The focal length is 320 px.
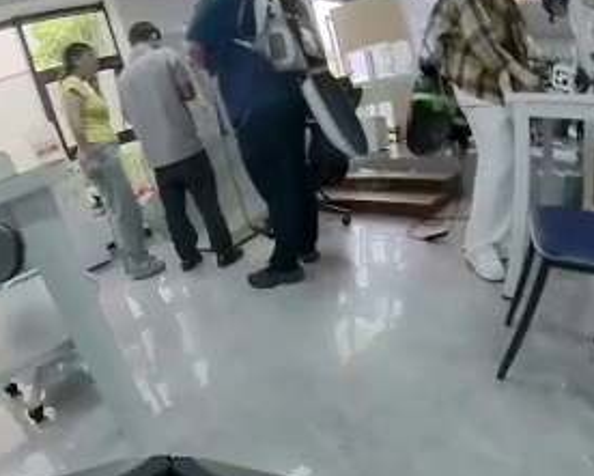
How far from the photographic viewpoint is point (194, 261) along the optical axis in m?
2.116

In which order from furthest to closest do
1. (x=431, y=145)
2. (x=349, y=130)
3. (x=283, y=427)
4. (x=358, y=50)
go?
1. (x=358, y=50)
2. (x=431, y=145)
3. (x=349, y=130)
4. (x=283, y=427)

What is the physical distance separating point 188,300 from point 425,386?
121.6cm

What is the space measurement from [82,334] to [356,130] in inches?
58.57

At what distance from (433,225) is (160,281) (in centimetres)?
182.6

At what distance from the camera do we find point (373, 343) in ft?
3.882

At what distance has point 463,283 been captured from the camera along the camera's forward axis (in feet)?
4.961

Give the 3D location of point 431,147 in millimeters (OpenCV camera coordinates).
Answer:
(735, -490, 1855)

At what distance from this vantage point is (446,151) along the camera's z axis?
3107 millimetres

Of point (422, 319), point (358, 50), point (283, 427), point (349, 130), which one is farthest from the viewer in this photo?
point (358, 50)

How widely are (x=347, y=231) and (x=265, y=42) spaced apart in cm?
132.7

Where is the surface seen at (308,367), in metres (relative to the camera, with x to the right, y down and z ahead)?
(0.057, 0.436, 1.094)

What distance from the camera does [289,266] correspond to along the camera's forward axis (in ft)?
5.591

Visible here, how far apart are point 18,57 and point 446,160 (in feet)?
13.202

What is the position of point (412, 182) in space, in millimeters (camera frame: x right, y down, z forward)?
(904, -442, 2708)

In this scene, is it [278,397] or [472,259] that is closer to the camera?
[278,397]

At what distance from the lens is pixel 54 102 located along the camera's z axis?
2576mm

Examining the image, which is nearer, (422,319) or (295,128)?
(422,319)

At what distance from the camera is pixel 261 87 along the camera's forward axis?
1.440 meters

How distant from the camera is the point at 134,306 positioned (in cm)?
168.4

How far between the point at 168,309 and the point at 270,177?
85.1 cm

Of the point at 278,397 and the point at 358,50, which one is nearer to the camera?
the point at 278,397

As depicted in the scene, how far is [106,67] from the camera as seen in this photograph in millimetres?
2947
